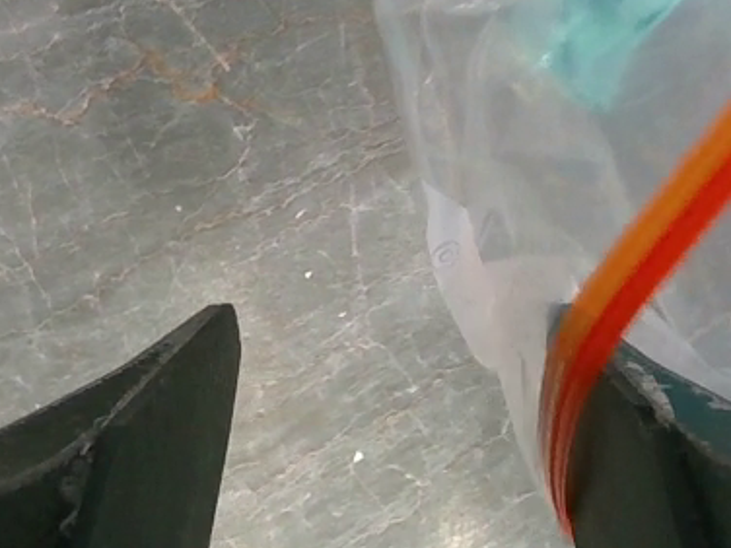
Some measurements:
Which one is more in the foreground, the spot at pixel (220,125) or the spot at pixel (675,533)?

the spot at pixel (675,533)

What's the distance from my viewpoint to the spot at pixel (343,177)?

32.2 cm

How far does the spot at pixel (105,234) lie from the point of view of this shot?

28.9 cm

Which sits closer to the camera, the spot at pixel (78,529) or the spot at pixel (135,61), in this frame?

the spot at pixel (78,529)

